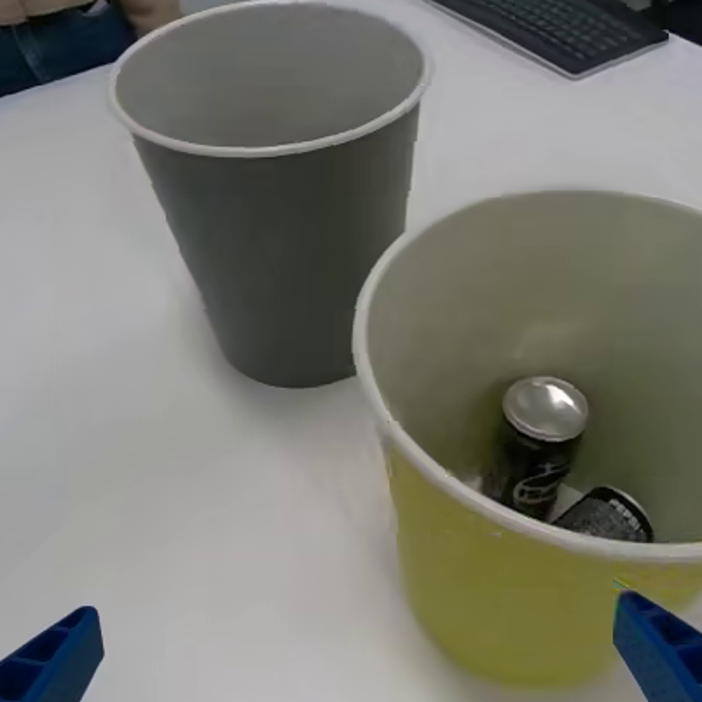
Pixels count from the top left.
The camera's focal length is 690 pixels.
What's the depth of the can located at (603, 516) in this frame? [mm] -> 424
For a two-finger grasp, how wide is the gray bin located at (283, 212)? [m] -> 0.178
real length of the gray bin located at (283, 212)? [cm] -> 26.7
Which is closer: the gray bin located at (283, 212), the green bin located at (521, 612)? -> green bin
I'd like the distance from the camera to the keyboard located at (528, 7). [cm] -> 93.9
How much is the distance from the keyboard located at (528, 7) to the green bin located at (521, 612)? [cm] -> 93.4
